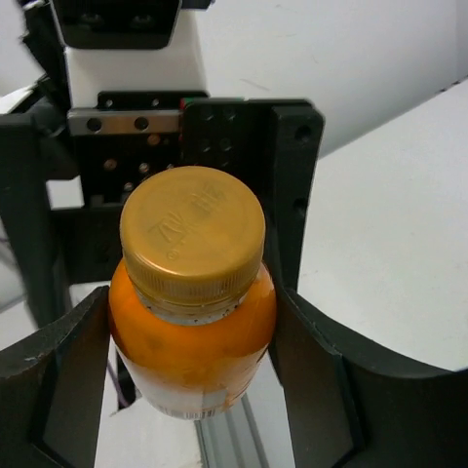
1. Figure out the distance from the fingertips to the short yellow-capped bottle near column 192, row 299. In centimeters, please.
It measures 4.9 centimeters.
